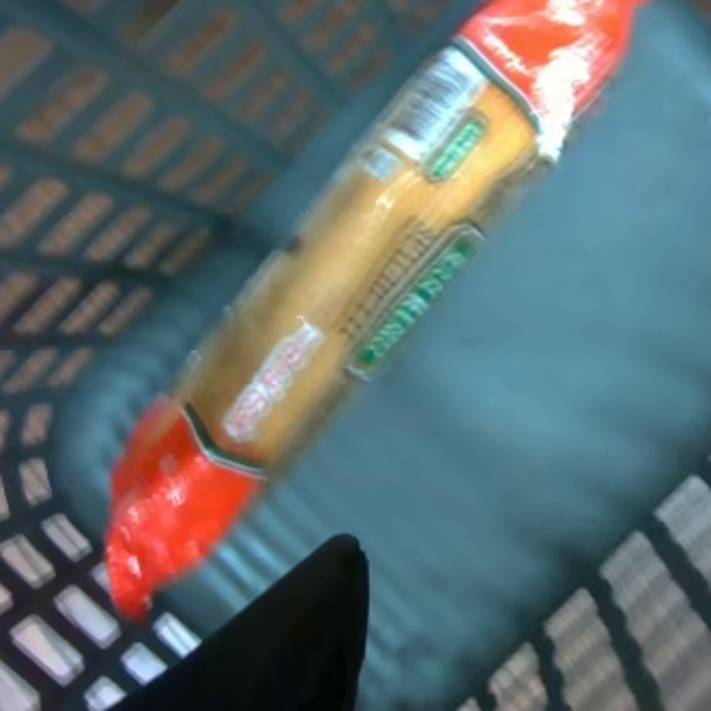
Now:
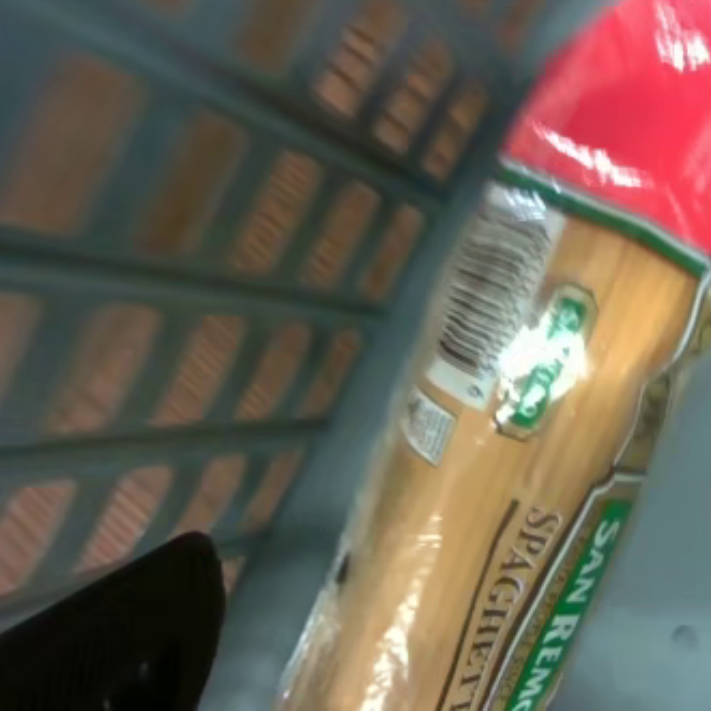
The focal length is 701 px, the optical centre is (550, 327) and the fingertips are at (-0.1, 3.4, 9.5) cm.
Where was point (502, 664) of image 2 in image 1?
[379, 308]
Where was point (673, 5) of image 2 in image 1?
out of view
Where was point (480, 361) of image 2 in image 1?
[421, 136]
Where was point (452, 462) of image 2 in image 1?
[391, 183]
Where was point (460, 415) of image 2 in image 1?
[403, 160]
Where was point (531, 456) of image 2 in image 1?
[432, 193]
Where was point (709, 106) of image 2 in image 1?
[569, 46]
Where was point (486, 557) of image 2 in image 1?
[390, 243]
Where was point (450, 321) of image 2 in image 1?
[407, 112]
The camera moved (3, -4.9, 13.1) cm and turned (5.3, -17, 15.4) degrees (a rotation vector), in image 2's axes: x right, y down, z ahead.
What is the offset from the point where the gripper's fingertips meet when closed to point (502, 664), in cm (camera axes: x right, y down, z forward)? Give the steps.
Match in image 1: (379, 308)
Lens distortion: small
Without the rotation = (379, 308) rotated by (-5.3, 17, -15.4) degrees = (597, 390)
Parallax in y = 390 - 664 = -274 px
Pixels from centre = 390 - 327 = 63 px
Depth = (focal length × move down - pixels from centre × move ahead) / parallax = (701 × (-4.9) - 63 × 13.1) / (-274) = (-3434.9 - 825.3) / (-274) = -4260.2 / (-274) = 15.5 cm
Right of the camera = (x - centre x) × depth / focal length = (502 - 550) × 15.5 / 701 = -1.1 cm
Down from the camera = (y - centre y) × depth / focal length = (664 - 327) × 15.5 / 701 = 7.5 cm
Offset = (right, down, depth) - fingertips = (-1.1, 7.5, 15.5) - (-0.1, 3.4, 9.5) = (-1.0, 4.1, 6.0) cm
Between the fingers? no
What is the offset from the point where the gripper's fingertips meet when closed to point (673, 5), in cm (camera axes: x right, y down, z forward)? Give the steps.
Match in image 1: out of view, so can't triangulate
Depth ≈ 14.0 cm
Right of the camera = (x - centre x) × depth / focal length = (673 - 550) × 14.0 / 701 = 2.5 cm
Down from the camera = (y - centre y) × depth / focal length = (5 - 327) × 14.0 / 701 = -6.4 cm
Offset = (right, down, depth) - fingertips = (2.5, -6.4, 14.0) - (-0.1, 3.4, 9.5) = (2.6, -9.8, 4.5) cm
Between the fingers? no
